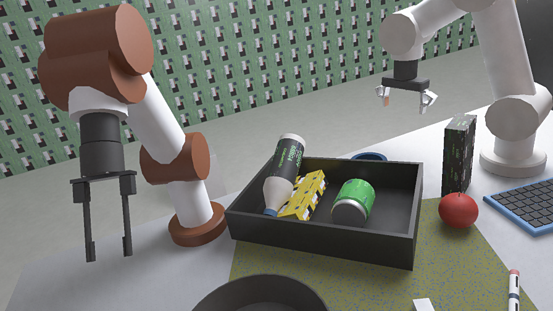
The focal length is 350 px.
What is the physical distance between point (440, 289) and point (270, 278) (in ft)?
0.930

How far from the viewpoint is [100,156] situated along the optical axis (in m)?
0.497

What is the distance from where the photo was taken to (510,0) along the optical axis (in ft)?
2.318

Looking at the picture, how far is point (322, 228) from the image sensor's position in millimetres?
654

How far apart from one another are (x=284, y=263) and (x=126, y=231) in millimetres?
314

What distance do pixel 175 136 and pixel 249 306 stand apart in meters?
0.343

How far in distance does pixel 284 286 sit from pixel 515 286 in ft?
1.187

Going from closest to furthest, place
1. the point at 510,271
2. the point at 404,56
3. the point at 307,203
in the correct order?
the point at 510,271 < the point at 307,203 < the point at 404,56

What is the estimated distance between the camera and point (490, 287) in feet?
1.837

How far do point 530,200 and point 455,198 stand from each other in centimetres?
17.1

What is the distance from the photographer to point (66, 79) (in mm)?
500

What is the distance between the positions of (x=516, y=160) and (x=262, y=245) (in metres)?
0.616

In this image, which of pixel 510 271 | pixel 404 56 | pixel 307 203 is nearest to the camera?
pixel 510 271

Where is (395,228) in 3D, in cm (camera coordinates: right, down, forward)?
(24.6, 15.0, 71.6)

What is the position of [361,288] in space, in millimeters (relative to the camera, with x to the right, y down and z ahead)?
(147, 230, 602)

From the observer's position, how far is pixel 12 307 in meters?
0.710

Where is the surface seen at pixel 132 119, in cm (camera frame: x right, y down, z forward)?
(-25.3, -6.3, 60.9)

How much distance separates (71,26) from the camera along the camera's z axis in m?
0.494

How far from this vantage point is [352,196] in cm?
69.3

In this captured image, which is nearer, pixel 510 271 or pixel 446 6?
pixel 510 271

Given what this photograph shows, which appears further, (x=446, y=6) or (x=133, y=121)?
(x=446, y=6)

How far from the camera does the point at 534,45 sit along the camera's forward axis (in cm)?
105.8

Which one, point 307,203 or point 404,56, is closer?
point 307,203
